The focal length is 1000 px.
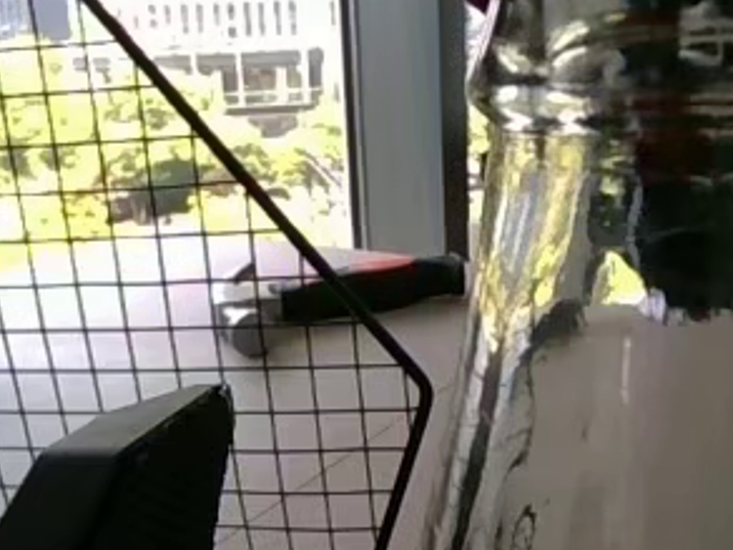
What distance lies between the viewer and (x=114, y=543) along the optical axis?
6.8 centimetres

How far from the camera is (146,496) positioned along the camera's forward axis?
75mm

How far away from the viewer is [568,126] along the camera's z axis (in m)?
0.07

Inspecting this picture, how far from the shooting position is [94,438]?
79 millimetres

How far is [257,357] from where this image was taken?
494mm

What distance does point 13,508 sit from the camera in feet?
0.23
